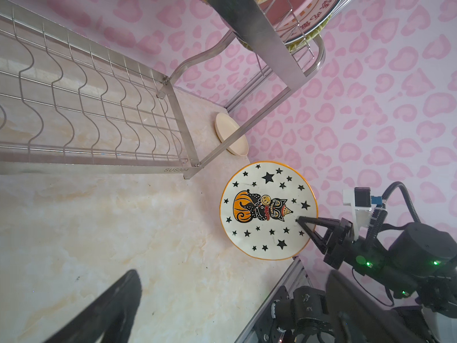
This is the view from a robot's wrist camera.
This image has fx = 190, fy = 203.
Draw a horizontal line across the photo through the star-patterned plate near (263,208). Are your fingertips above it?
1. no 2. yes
1
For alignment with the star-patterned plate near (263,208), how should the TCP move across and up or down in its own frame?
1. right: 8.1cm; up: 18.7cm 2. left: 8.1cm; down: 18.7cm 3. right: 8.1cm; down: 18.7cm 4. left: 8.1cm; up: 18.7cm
3
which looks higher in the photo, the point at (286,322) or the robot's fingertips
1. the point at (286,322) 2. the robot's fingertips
2
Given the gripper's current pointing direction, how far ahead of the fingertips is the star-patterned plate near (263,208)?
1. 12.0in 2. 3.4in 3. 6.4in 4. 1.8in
1
